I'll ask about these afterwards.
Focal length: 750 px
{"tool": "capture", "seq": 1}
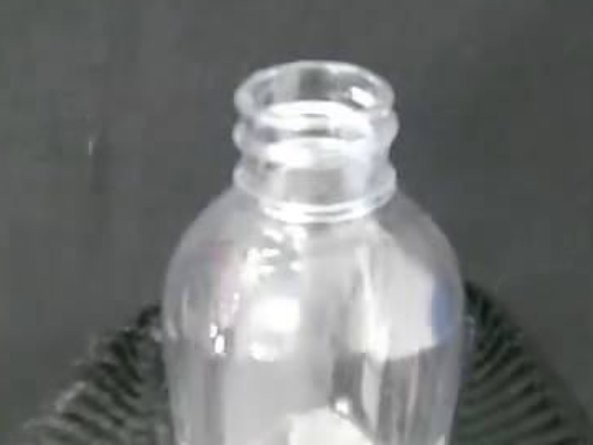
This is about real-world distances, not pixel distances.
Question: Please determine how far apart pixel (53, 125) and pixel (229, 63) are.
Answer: 4.5 cm

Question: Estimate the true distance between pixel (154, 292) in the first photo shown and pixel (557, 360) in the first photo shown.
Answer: 11.0 cm

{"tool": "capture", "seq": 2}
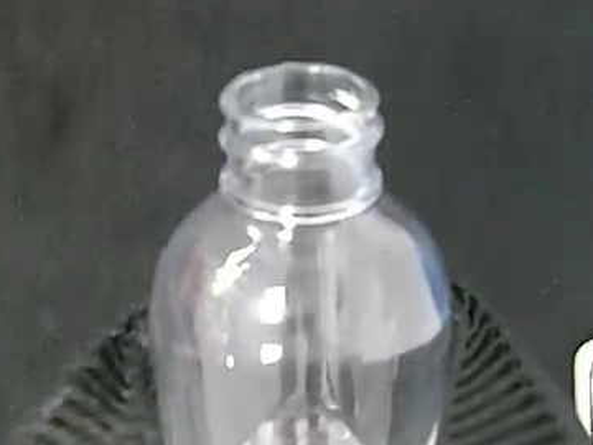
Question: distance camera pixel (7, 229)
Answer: 21.3 cm

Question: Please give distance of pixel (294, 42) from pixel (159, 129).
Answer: 4.8 cm

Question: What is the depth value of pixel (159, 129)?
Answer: 21.8 cm

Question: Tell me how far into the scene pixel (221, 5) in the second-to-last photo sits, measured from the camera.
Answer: 16.9 cm

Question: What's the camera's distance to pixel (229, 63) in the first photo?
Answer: 17.4 cm

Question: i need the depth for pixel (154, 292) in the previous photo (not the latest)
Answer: 19.8 cm

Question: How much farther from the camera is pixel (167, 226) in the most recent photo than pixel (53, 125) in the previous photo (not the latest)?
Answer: 4.0 cm

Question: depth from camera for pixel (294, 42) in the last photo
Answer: 22.4 cm

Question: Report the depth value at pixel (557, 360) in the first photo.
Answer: 20.2 cm

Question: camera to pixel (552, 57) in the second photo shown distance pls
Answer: 24.1 cm

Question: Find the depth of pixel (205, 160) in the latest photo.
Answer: 22.2 cm

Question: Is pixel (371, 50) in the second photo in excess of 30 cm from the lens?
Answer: nope

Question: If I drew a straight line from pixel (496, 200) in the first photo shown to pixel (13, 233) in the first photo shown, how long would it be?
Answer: 12.1 cm

